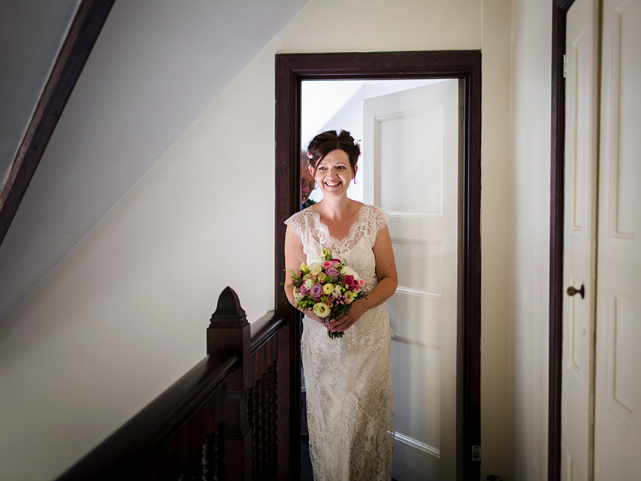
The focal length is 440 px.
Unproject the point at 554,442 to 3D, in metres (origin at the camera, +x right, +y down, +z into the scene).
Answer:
(0.81, 0.70, 1.52)

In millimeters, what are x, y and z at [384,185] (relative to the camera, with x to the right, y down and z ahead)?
(401, -346, 2761)

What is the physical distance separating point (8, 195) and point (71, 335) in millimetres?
1246

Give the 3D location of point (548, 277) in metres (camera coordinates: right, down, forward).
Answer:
(0.85, 0.14, 1.64)

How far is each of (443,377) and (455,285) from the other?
53cm

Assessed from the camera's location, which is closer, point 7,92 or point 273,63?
point 7,92

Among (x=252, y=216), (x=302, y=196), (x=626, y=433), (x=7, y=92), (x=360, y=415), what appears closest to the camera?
(x=626, y=433)

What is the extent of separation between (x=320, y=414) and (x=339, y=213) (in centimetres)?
97

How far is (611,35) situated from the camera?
3.71 feet

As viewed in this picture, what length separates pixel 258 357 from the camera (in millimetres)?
1701

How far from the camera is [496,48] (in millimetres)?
2235

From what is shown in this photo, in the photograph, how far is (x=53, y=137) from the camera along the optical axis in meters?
1.51

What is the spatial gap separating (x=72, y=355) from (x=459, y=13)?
9.35 ft

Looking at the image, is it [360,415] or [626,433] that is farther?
[360,415]

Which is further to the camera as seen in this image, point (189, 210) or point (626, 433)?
point (189, 210)

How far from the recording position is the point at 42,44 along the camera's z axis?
1289 mm

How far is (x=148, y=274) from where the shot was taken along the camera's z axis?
2.51 meters

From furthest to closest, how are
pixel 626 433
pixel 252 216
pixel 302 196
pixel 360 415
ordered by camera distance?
pixel 302 196, pixel 252 216, pixel 360 415, pixel 626 433

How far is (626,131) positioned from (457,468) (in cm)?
206

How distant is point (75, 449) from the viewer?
102 inches

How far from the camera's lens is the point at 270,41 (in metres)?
2.35

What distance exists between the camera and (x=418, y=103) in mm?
2571

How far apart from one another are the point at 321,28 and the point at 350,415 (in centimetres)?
195
